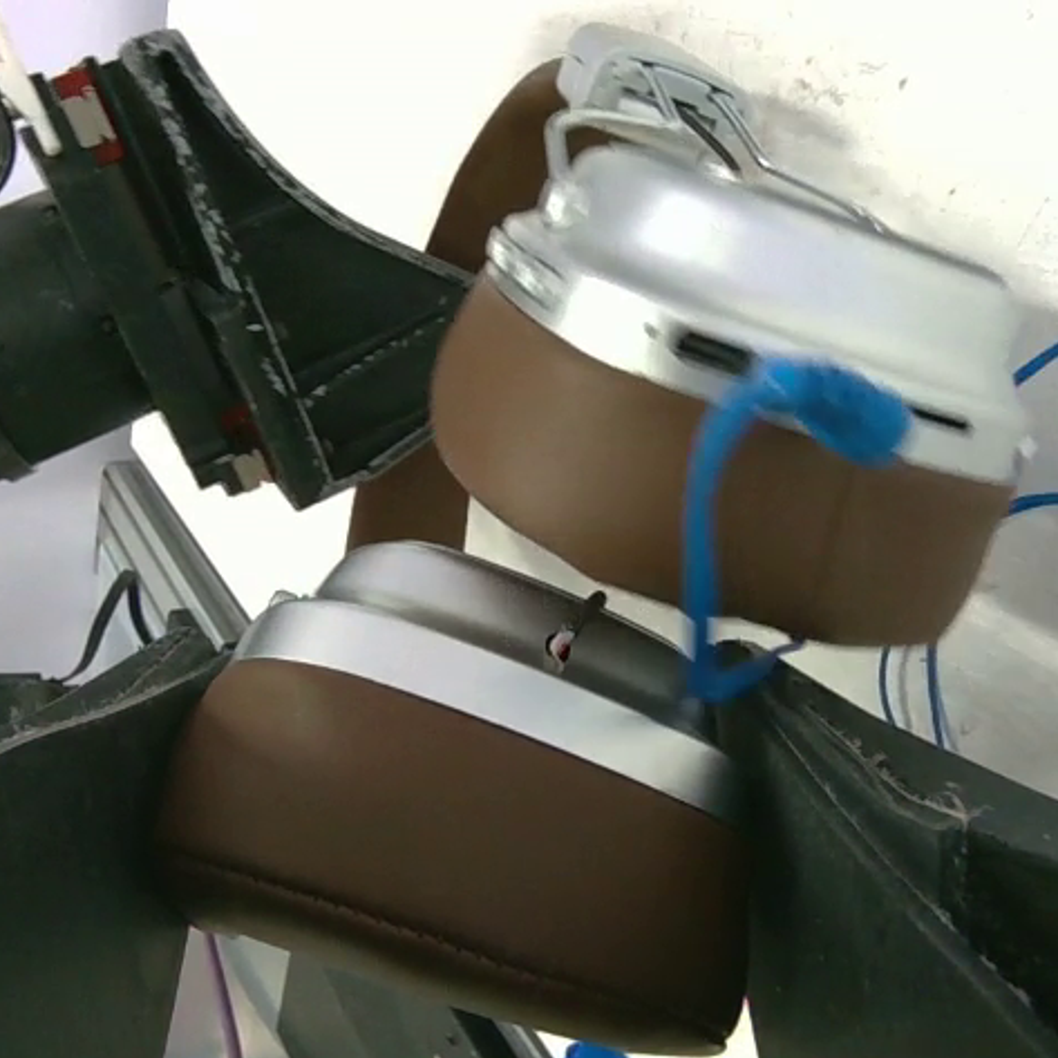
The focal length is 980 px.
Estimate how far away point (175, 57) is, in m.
0.178
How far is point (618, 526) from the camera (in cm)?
10.7
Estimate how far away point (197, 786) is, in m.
0.099
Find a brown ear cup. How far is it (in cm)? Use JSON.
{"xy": [394, 839], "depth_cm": 9.4}
